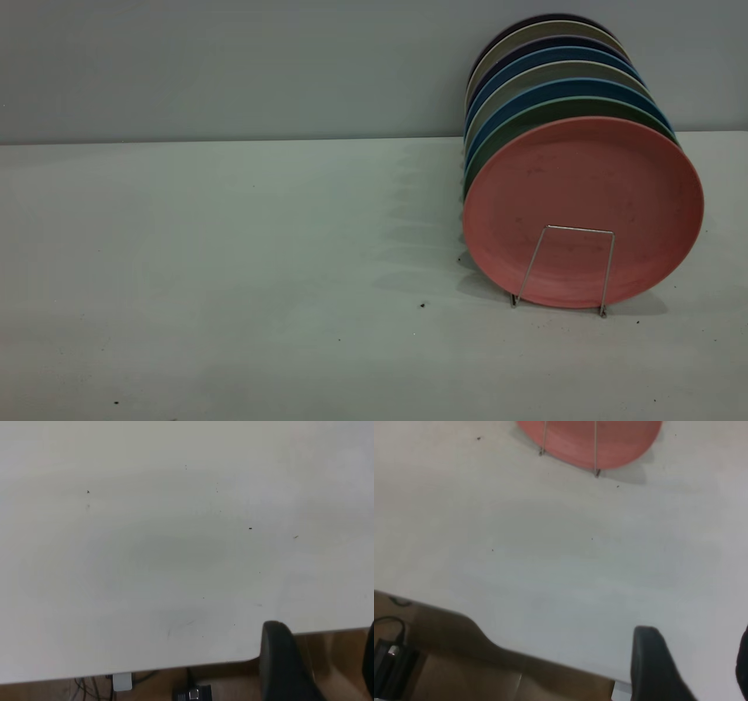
What's the distance to the pink plate @ (569, 439) from the camera position? Roughly is fine. Answer: Around 47 cm
At what distance from the camera does the surface at (560, 603) appear? Roughly is fine. Answer: Around 42 cm
What depth would a depth sensor at the camera report for the surface at (416, 473)? Roughly is fine. Answer: Around 48 cm
I'm wondering how far the surface at (642, 601) is from the pink plate @ (569, 439). Roughly is fine. Answer: Around 23 cm
Estimate depth: the surface at (656, 588). Roughly is fine. Answer: Around 42 cm
From the camera, how far is the surface at (723, 580)? Roughly is fine. Answer: Around 43 cm
